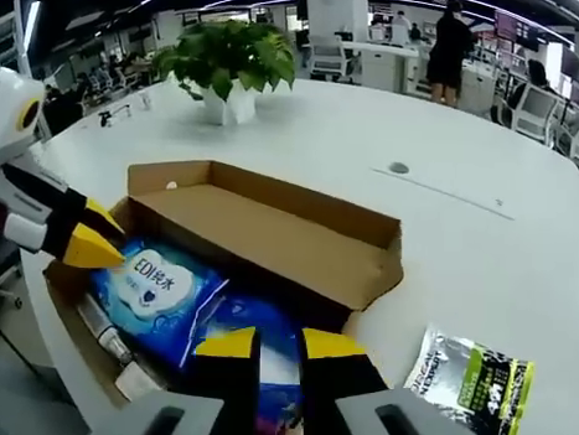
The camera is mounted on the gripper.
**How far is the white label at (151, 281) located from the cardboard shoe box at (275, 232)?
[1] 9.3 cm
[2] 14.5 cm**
[2] 14.5 cm

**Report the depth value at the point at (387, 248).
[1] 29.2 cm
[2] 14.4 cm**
[1] 29.2 cm

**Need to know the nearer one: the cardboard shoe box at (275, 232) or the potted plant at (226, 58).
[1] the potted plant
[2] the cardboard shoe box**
[2] the cardboard shoe box

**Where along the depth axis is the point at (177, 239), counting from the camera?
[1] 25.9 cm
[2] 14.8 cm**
[1] 25.9 cm

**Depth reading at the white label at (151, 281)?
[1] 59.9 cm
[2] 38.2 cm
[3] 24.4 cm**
[3] 24.4 cm

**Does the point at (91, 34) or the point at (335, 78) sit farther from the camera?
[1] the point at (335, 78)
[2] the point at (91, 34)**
[2] the point at (91, 34)

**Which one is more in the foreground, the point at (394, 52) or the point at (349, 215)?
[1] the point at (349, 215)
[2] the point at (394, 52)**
[1] the point at (349, 215)

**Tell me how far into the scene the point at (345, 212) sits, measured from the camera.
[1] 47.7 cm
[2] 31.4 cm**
[2] 31.4 cm

